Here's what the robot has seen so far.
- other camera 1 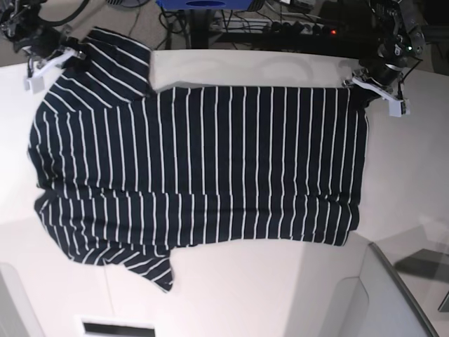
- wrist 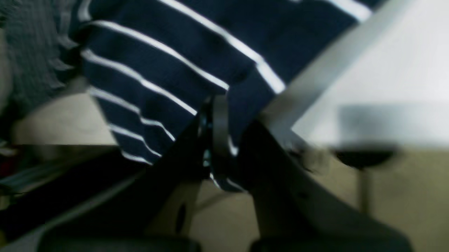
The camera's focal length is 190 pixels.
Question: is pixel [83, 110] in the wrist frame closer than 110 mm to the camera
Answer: No.

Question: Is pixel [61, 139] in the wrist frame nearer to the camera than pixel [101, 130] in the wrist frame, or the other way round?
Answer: Pixel [101, 130] in the wrist frame.

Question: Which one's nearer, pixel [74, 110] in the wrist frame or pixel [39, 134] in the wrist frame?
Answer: Pixel [74, 110] in the wrist frame.

